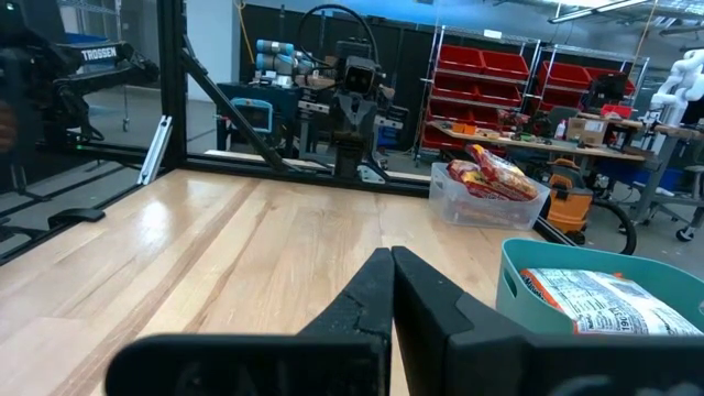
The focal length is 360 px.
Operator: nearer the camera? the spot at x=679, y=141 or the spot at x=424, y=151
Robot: The spot at x=679, y=141 is the nearer one.
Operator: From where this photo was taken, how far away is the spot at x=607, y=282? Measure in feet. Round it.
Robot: It's about 1 foot away.
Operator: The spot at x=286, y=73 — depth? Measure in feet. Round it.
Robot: The spot at x=286, y=73 sits about 9 feet away.
